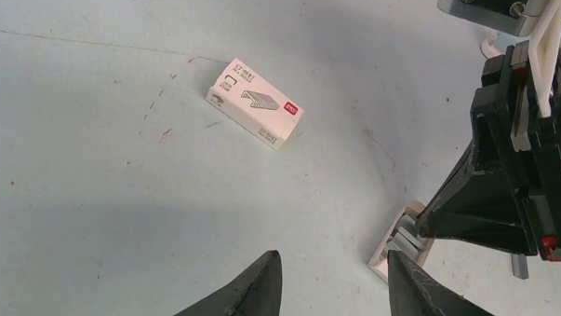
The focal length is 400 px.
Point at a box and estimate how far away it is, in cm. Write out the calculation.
Location: (244, 95)
Edges: (219, 77), (291, 132)
Span in pixels = √((291 - 219)² + (132 - 77)²) = 91 px
True span ≈ 5.3 cm
Distance = focal length × true span / span in pixels = 400 × 5.3 / 91 = 23.3 cm
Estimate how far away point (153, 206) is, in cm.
20.8
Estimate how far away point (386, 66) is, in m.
0.362
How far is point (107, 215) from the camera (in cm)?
19.5
